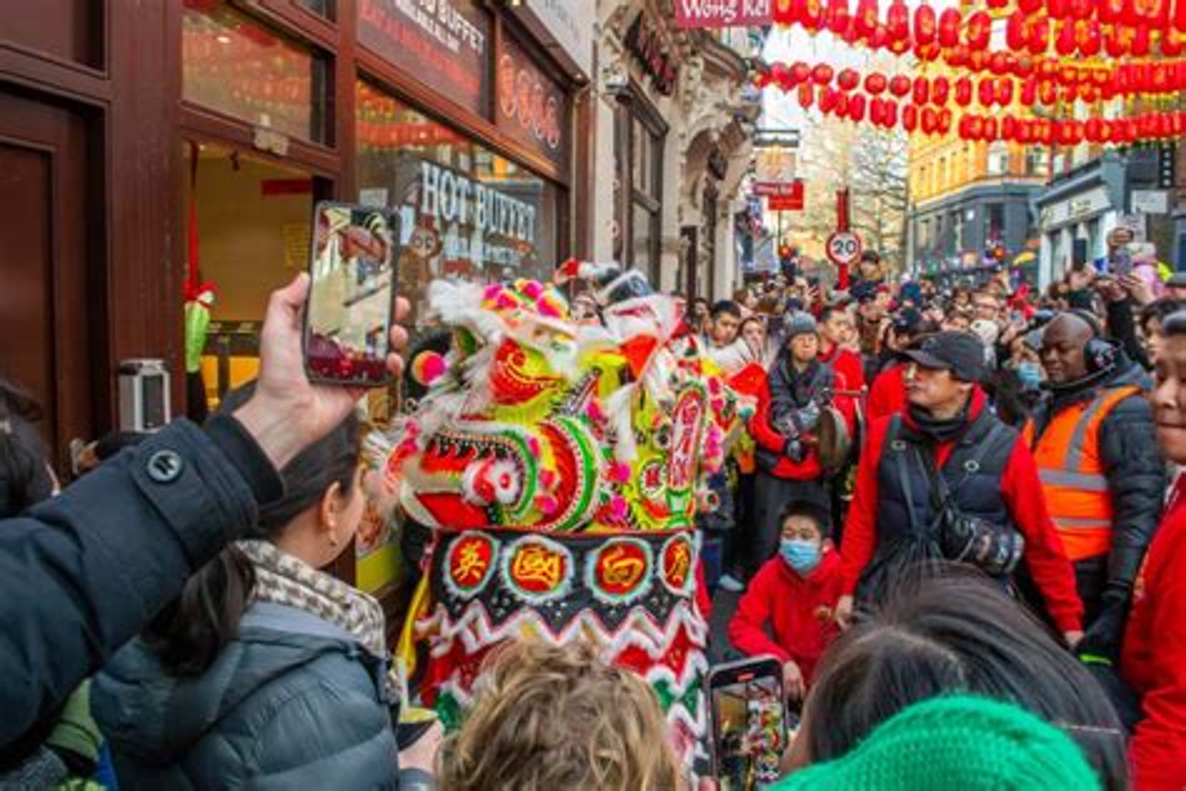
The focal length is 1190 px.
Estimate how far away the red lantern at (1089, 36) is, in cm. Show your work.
Edges: (1090, 20), (1090, 56)
Real size ≈ 36.0 cm
Size in the image = 56 - 20 = 36 px
Depth = focal length * real size / size in the image = 1190 * 36.0 / 36 = 1190.0 cm
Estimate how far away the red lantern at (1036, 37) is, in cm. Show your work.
Edges: (1038, 16), (1038, 54)
Real size ≈ 38.1 cm
Size in the image = 54 - 16 = 38 px
Depth = focal length * real size / size in the image = 1190 * 38.1 / 38 = 1193.1 cm
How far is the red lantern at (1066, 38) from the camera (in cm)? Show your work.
Edges: (1064, 21), (1065, 56)
Real size ≈ 35.0 cm
Size in the image = sqrt((1065 - 1064)^2 + (56 - 21)^2) = 35 px
Depth = focal length * real size / size in the image = 1190 * 35.0 / 35 = 1190.0 cm
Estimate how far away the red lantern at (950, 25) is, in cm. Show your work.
Edges: (952, 7), (947, 48)
Real size ≈ 41.0 cm
Size in the image = sqrt((952 - 947)^2 + (48 - 7)^2) = 41 px
Depth = focal length * real size / size in the image = 1190 * 41.0 / 41 = 1190.0 cm
